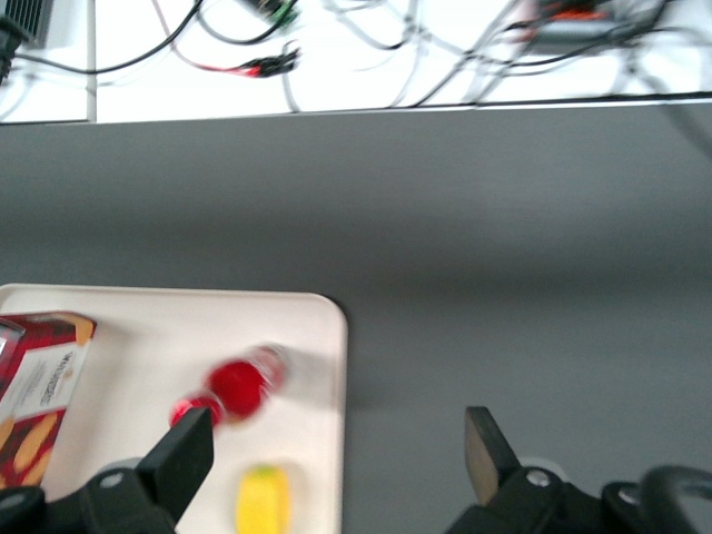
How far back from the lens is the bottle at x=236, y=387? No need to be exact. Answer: It's 31 cm away.
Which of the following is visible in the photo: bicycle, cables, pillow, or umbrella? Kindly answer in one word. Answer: Cables
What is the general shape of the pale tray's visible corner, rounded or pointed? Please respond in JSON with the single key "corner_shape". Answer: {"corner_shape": "rounded"}
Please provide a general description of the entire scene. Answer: A pale tray holding several colourful items rests on a grey surface, with black gripper parts visible along the lower edge of the photo. Beyond the grey surface, a bright white area is scattered with tangled cables and electronic equipment.
